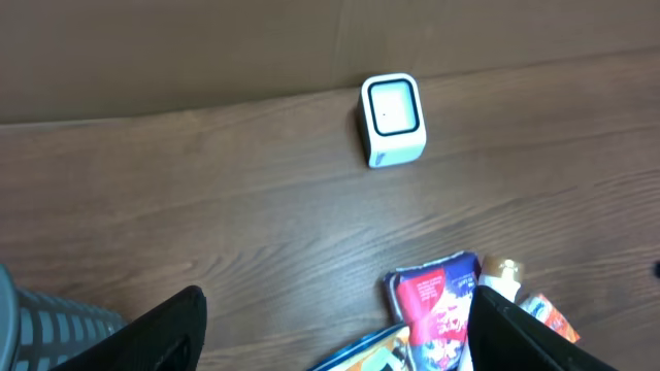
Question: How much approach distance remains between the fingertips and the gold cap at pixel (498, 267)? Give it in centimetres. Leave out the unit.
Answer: 25.6

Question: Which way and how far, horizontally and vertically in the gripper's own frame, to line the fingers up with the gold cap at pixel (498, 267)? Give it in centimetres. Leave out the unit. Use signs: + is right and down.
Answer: 20.7, 20.0

